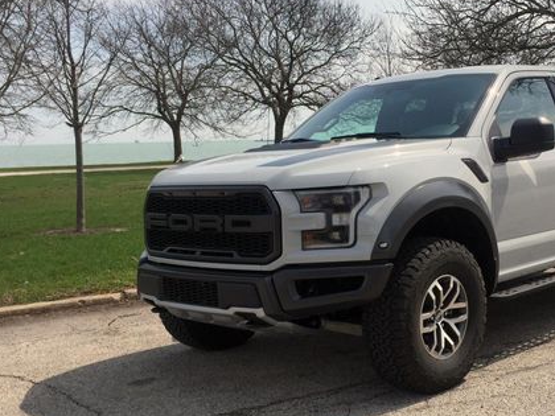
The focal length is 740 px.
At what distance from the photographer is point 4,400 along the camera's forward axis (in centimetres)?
475

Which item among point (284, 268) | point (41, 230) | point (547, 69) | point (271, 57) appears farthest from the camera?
point (271, 57)

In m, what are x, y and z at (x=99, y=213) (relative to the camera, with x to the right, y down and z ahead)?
(-3.86, 0.11, 16.39)

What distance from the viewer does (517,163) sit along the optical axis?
16.1 ft

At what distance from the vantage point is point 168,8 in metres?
35.6

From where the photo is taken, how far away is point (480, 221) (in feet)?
14.9

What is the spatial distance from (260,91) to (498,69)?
108ft

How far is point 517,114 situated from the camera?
205 inches

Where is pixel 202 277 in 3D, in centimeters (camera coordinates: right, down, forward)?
(-42, 40, 424)

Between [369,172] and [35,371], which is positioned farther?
[35,371]

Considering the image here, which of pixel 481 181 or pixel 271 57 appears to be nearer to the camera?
pixel 481 181

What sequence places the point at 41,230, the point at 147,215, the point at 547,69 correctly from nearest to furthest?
the point at 147,215 < the point at 547,69 < the point at 41,230

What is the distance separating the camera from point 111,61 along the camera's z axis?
12655 mm

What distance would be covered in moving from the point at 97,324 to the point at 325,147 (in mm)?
3114

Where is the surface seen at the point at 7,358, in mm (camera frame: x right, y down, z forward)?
(-2034, 1138, 5743)

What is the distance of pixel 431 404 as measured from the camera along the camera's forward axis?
413cm

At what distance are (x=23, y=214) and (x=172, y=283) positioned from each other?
13.7 metres

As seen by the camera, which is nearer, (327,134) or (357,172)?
(357,172)

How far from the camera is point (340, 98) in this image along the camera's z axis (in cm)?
610

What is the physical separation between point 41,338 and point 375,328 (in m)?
3.35

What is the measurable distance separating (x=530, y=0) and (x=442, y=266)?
1335 cm

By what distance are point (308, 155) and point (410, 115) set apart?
3.96 feet

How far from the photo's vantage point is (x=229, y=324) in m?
4.25
